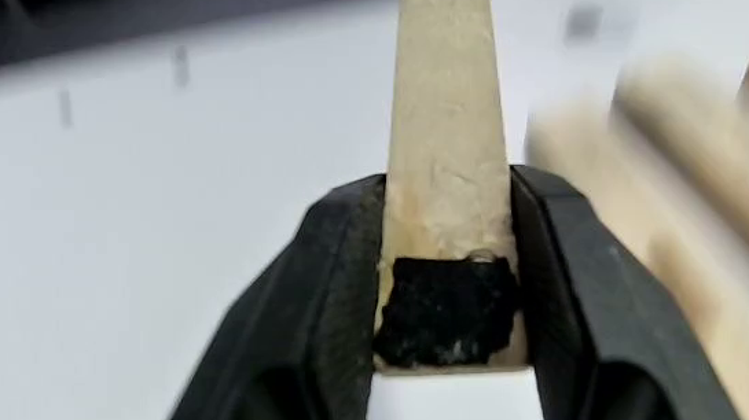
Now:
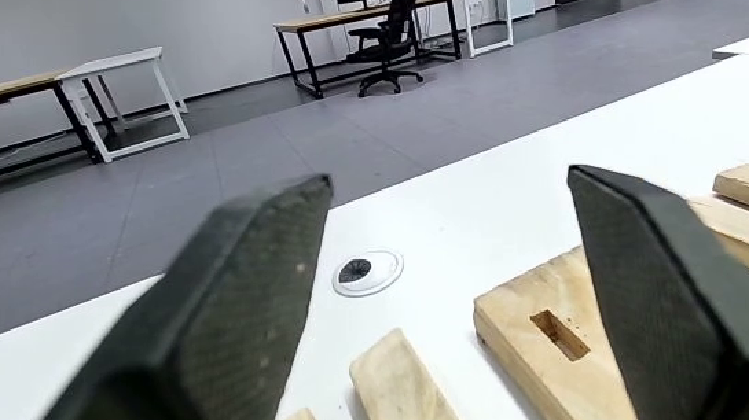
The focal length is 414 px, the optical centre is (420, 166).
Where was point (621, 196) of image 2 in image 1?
on the gripper
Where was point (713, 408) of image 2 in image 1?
on the gripper
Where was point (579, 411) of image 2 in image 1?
out of view
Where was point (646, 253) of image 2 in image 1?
on the gripper
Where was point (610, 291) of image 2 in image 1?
on the gripper
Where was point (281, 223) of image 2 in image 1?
on the gripper
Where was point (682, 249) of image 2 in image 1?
on the gripper
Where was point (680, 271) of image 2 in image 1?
on the gripper
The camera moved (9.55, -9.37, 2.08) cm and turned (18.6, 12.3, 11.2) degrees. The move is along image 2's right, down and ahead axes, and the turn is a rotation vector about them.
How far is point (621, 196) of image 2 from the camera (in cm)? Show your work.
Same point in image 1: it moves with the camera, so can't triangulate
Estimated depth: about 7.3 cm
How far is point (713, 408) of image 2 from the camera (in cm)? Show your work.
Same point in image 1: it moves with the camera, so can't triangulate
Estimated depth: about 5.3 cm
